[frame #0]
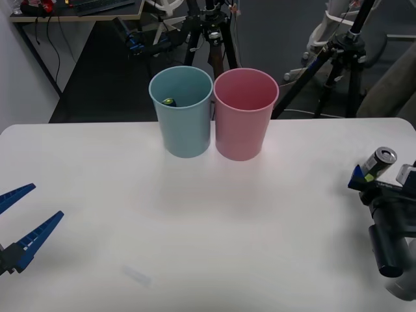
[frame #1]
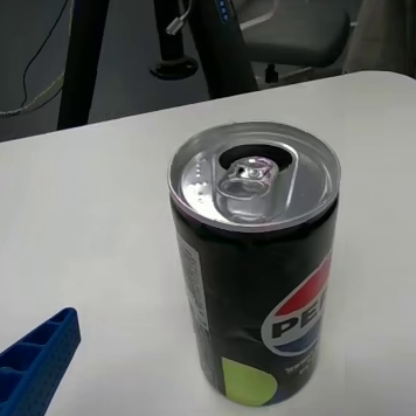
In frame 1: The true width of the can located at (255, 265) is 4.8 centimeters.
